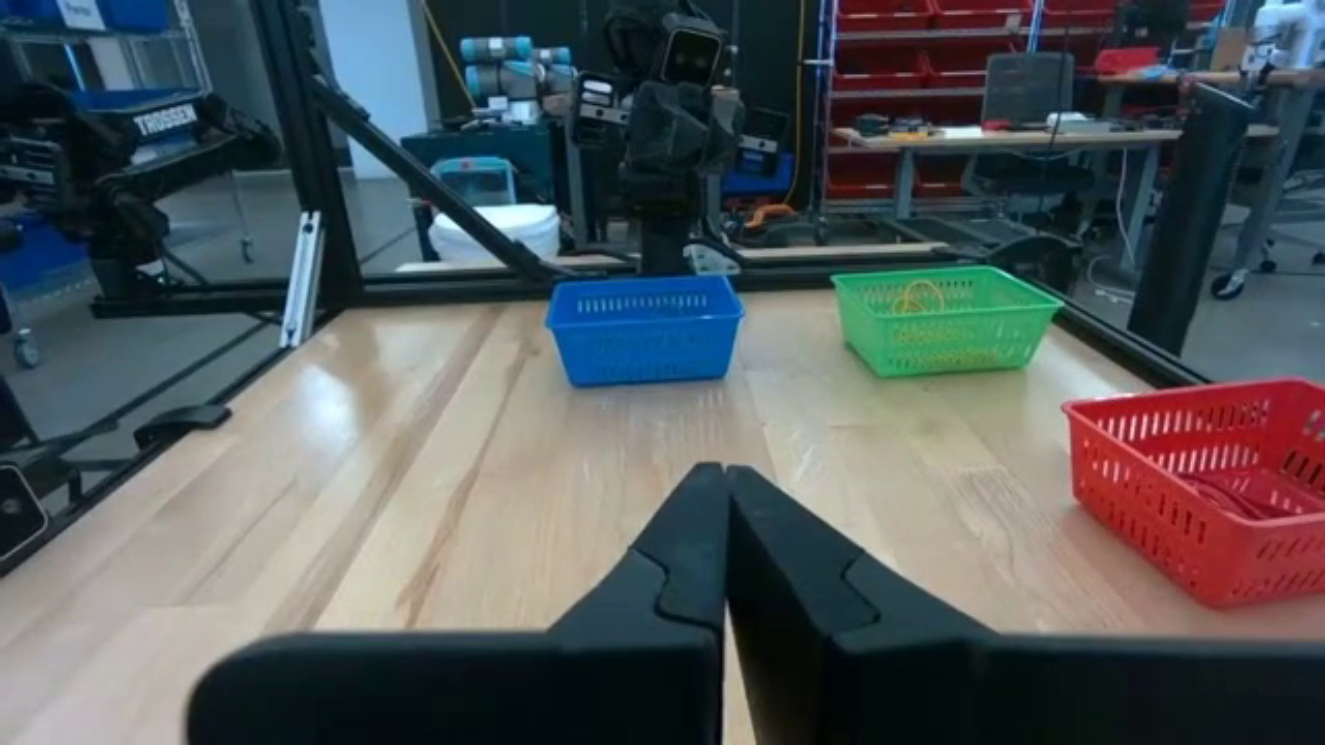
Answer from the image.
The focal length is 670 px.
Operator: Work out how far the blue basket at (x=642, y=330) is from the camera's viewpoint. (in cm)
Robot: 52
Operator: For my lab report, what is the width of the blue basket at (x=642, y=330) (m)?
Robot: 0.14
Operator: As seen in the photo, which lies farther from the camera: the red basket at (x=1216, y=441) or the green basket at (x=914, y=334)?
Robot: green basket
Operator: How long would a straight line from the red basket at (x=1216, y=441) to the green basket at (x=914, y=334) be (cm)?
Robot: 19
